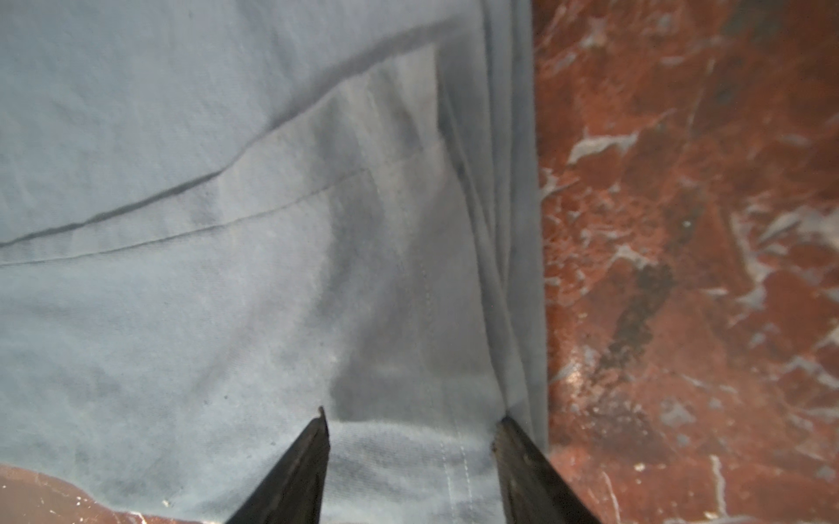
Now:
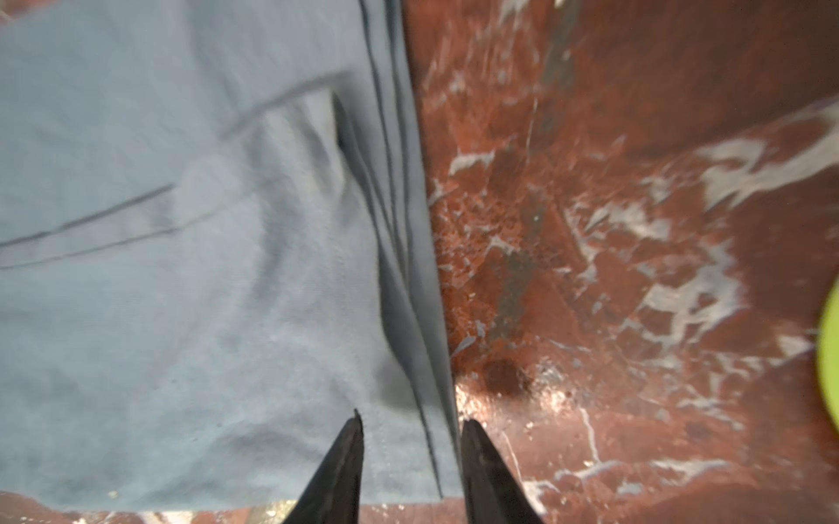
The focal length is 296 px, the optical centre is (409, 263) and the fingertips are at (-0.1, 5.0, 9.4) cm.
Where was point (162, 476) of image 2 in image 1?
[214, 489]
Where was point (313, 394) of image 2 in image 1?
[382, 420]
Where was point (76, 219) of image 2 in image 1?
[107, 211]
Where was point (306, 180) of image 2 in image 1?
[390, 173]
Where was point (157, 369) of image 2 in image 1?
[206, 382]
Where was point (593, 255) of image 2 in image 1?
[764, 275]
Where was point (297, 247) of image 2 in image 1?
[369, 257]
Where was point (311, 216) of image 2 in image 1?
[392, 219]
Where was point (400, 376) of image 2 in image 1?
[496, 407]
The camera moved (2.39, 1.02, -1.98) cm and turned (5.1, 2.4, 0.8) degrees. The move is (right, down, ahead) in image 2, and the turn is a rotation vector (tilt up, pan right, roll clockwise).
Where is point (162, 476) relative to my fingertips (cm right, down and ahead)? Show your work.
Match in image 1: (214, 489)
Lens distortion: small
Without the rotation = (214, 489) rotated by (-5.1, -2.4, -0.8) degrees = (183, 545)
Parallax in y = 545 - 476 = 69 px
Pixels from centre = 545 - 263 = 282 px
Depth = (focal length * move down - pixels from centre * move ahead) / parallax = (296 * 1.02 - 282 * (-1.98)) / 69 = (301.92 - (-558.36)) / 69 = 860.28 / 69 = 12.5 cm
Right of the camera: about -10.5 cm
Down from the camera: about 8.5 cm
Offset = (right, down, depth) - fingertips = (-10.5, 8.5, 12.5) - (-0.1, 5.0, 9.4) = (-10.4, 3.5, 3.1) cm
Between the fingers? no
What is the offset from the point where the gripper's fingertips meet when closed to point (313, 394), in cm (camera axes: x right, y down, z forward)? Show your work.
Match in image 1: (382, 420)
Lens distortion: small
Without the rotation = (382, 420) rotated by (-5.1, -2.4, -0.8) degrees = (370, 457)
Parallax in y = 457 - 394 = 63 px
Pixels from centre = 457 - 263 = 194 px
Depth = (focal length * move down - pixels from centre * move ahead) / parallax = (296 * 1.02 - 194 * (-1.98)) / 63 = (301.92 - (-384.12)) / 63 = 686.04 / 63 = 10.9 cm
Right of the camera: about -3.5 cm
Down from the camera: about 4.5 cm
Offset = (right, down, depth) - fingertips = (-3.5, 4.5, 10.9) - (-0.1, 5.0, 9.4) = (-3.4, -0.5, 1.5) cm
Between the fingers? no
